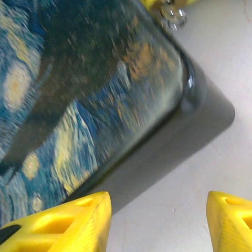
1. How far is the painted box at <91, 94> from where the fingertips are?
57 mm.
